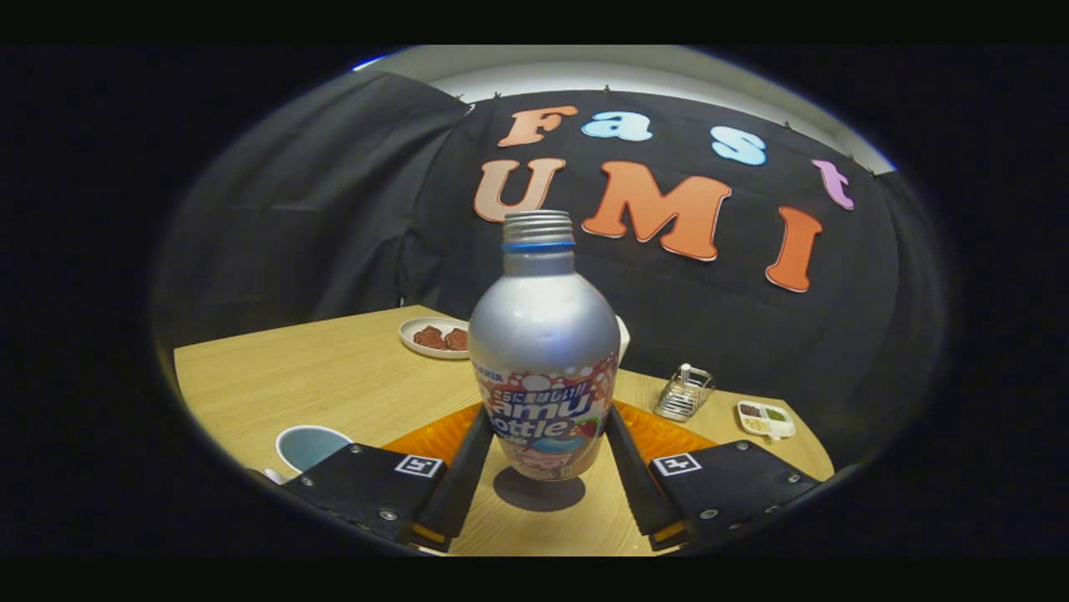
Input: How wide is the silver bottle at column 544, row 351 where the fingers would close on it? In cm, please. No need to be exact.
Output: 6 centimeters
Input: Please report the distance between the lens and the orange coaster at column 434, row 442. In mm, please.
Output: 98 millimeters
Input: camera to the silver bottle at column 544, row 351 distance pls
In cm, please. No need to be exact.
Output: 9 centimeters
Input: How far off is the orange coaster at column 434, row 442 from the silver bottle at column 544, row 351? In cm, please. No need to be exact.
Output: 7 centimeters
